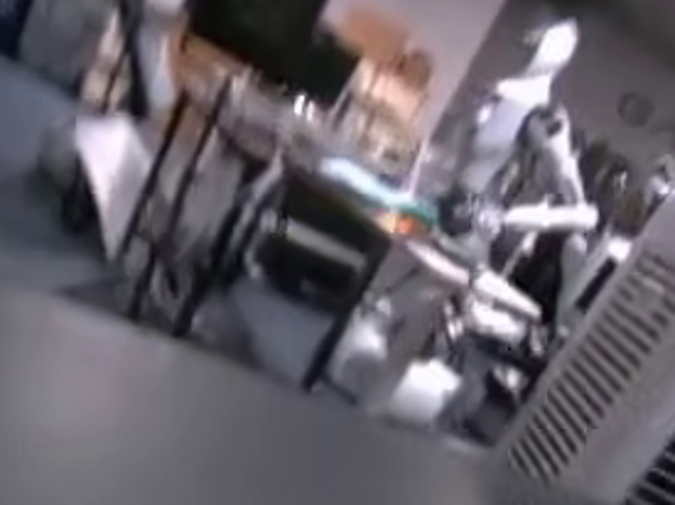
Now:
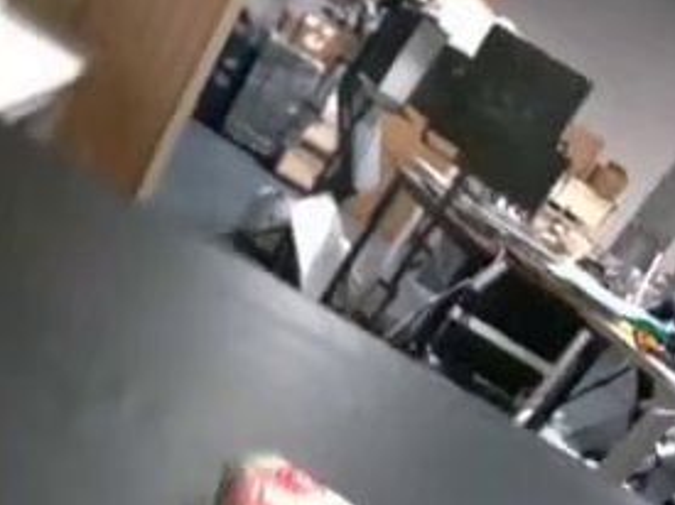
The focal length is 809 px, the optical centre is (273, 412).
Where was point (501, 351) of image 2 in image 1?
[313, 254]
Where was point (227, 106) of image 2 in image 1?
[18, 30]
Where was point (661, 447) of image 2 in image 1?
[450, 327]
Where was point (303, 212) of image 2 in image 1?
[91, 141]
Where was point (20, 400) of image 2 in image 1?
out of view
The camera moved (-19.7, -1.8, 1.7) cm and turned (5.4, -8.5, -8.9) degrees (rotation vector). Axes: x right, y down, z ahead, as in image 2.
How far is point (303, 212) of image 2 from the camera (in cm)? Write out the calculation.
Match in image 1: (91, 141)
Lens distortion: small
With the camera's turn undone = (91, 141) rotated by (-5.4, 8.5, 8.9) degrees = (253, 213)
Disparity in x = 253 - 303 = -50 px
Pixels from centre = 253 - 273 = -20 px
Depth = (focal length × move right - pixels from centre × move ahead) / disparity = (809 × (-19.7) - (-20) × 1.7) / (-50) = (-15937.3 - (-34)) / (-50) = -15903.3 / (-50) = 318.1 cm
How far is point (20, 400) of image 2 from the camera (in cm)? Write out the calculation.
Match in image 1: out of view, so can't triangulate
Depth by eye ≈ 29.2 cm
